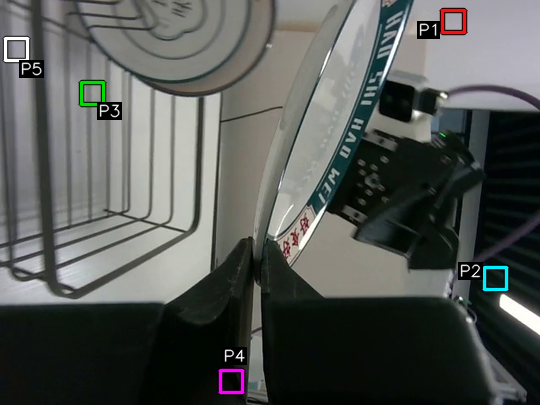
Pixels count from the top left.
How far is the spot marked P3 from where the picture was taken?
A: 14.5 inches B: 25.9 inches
A
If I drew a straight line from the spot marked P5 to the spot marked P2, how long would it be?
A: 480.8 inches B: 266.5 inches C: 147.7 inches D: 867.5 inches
C
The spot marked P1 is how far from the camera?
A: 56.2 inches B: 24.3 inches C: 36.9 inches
C
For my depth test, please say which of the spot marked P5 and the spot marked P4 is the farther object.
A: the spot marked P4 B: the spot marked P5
B
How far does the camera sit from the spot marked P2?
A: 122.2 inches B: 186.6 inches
A
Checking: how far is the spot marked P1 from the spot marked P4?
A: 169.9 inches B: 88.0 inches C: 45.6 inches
C
